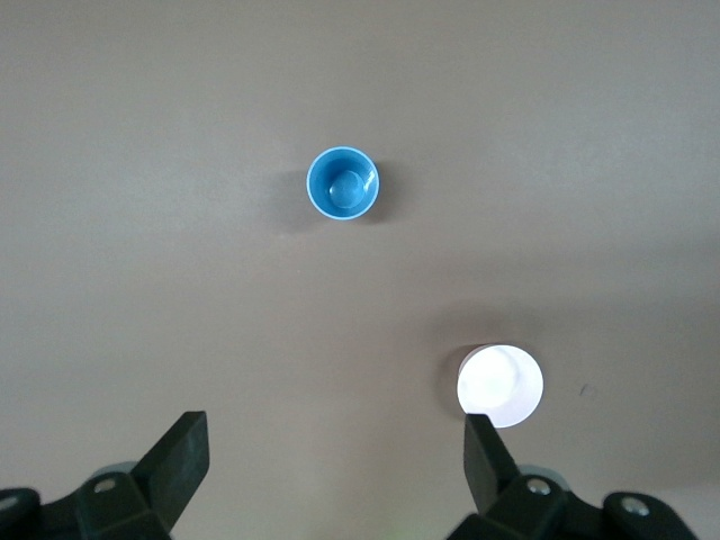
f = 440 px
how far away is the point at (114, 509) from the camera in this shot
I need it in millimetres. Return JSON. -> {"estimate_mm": 100}
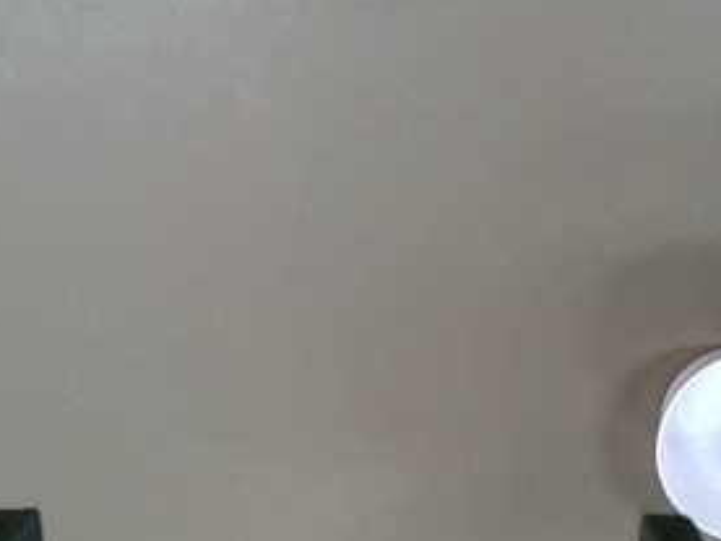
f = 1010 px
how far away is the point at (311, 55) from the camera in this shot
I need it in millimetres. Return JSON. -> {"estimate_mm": 588}
